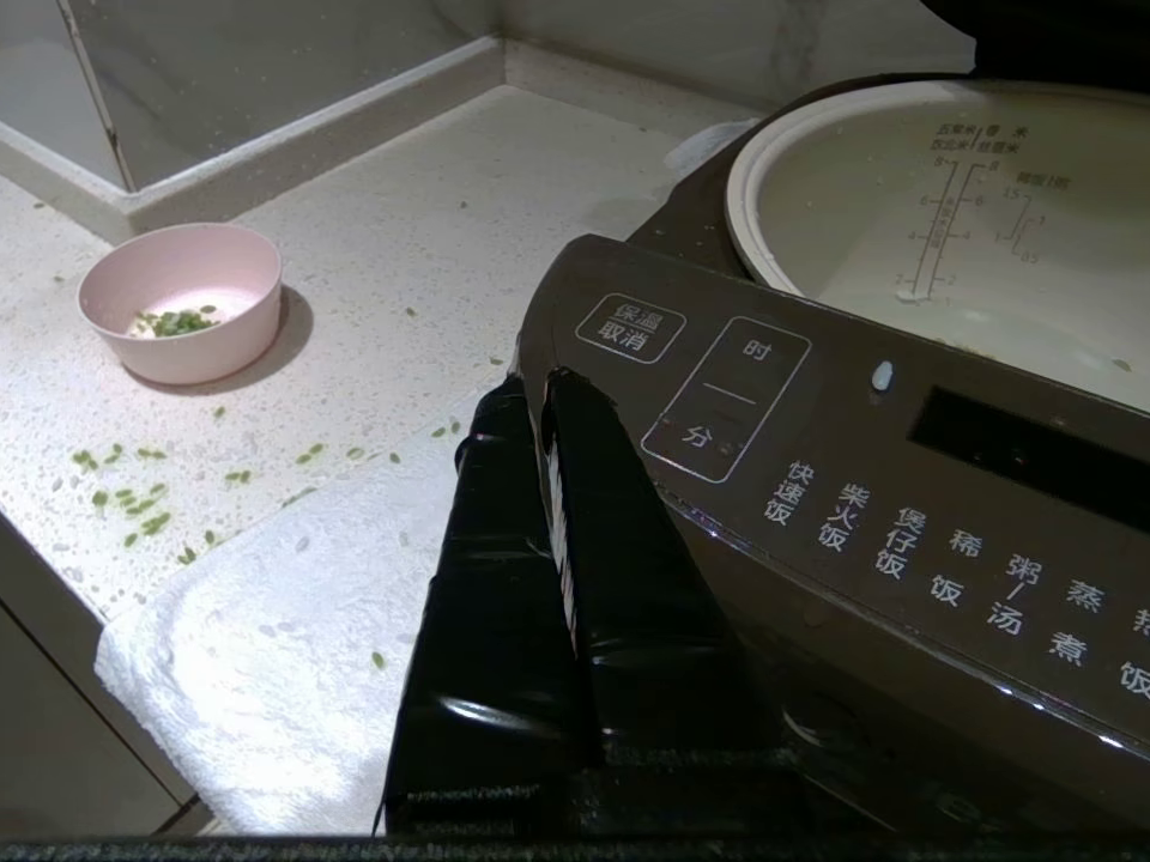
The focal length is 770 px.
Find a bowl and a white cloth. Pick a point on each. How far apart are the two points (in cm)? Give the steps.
Bowl: at (199, 271), depth ≈ 50.4 cm
White cloth: at (236, 662), depth ≈ 32.6 cm
Gap in the image plane ≈ 22.0 cm
Depth gap = 50.4 - 32.6 = 17.8 cm
Straight-line distance = √(gap in the image plane² + depth gap²) = √(22.0² + 17.8²) = 28.3 cm
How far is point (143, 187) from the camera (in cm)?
53.4
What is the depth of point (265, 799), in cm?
28.8
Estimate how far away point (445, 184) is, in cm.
61.7
